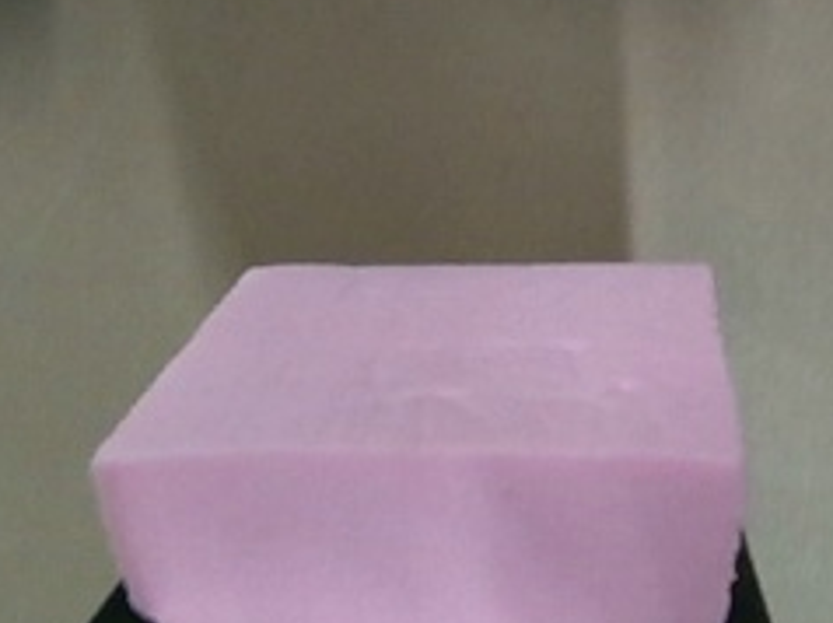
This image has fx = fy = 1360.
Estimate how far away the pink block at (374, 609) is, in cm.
13.3
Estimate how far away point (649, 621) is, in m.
0.126
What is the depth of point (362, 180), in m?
0.229
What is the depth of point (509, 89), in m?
0.226
